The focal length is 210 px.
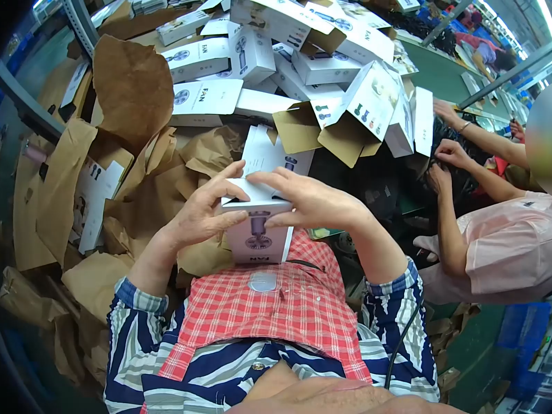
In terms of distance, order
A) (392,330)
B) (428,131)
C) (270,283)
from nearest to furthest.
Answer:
(392,330) → (270,283) → (428,131)

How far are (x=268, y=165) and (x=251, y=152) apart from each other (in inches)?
1.92

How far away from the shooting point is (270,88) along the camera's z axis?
48.8 centimetres

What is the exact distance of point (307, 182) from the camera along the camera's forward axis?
272 mm

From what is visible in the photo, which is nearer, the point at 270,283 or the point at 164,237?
the point at 164,237

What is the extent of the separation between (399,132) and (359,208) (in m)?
0.259

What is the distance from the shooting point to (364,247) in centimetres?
28.7

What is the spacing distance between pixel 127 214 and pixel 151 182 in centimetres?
9.7

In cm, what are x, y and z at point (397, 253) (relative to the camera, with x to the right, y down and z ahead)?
(18.1, 7.0, 27.7)

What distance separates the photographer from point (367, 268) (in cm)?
31.1

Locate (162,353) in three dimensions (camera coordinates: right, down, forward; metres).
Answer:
(-0.125, 0.154, 0.163)

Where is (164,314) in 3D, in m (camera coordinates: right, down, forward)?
(-0.211, 0.197, 0.322)

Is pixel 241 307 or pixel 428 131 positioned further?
pixel 428 131

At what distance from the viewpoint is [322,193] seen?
261mm

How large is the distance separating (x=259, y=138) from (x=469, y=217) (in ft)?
2.078

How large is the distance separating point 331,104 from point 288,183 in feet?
0.775

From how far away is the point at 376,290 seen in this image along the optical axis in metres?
0.305

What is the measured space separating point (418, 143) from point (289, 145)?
0.314m

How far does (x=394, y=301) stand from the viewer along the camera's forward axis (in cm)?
26.2

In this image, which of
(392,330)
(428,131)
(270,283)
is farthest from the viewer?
(428,131)

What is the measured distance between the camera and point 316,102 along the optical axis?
0.385 meters

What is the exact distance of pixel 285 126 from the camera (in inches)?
16.15

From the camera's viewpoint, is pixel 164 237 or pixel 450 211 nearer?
pixel 164 237
